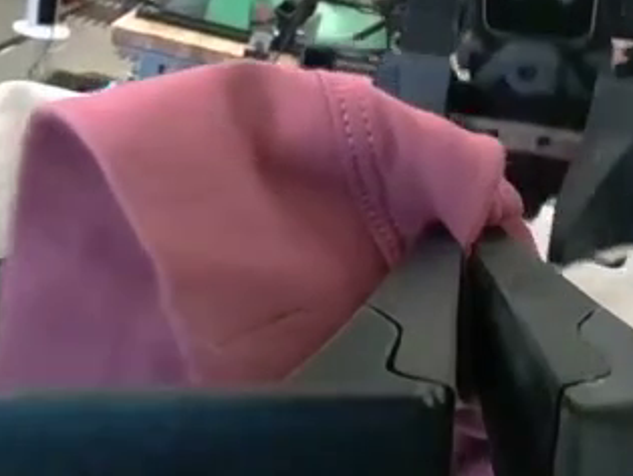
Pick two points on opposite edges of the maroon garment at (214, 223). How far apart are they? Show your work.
True size ~ 8.3 cm
Opposite edges: (11, 229), (523, 216)
Apparent size = sqrt((523 - 11)**2 + (229 - 216)**2) = 512 px
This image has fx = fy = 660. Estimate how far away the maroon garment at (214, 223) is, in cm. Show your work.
Depth = focal length * true size / apparent size = 660 * 8.3 / 512 = 10.7 cm
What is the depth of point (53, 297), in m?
0.105
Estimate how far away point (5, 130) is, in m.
0.574
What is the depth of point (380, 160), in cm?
10.6
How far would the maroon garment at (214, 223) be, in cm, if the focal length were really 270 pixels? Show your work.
Depth = focal length * true size / apparent size = 270 * 8.3 / 512 = 4.4 cm
